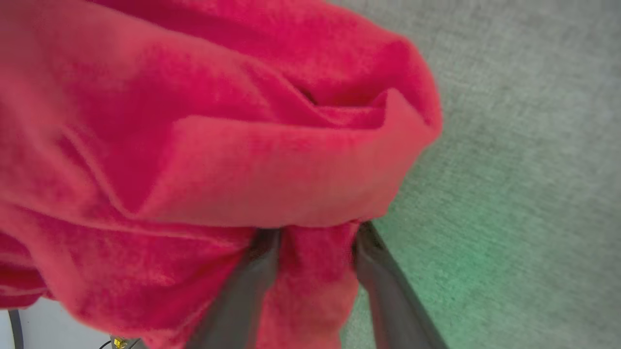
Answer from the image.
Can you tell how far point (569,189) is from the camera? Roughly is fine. 3 in
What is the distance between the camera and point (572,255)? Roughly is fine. 3 in
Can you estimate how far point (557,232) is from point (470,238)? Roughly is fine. 1 in
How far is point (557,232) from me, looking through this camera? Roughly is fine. 3 in
